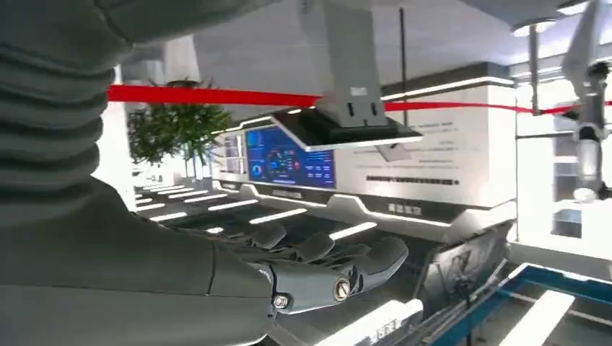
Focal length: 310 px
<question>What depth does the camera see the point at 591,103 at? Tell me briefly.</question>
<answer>Relative to the camera, the point at 591,103 sits at a depth of 135.8 centimetres.</answer>
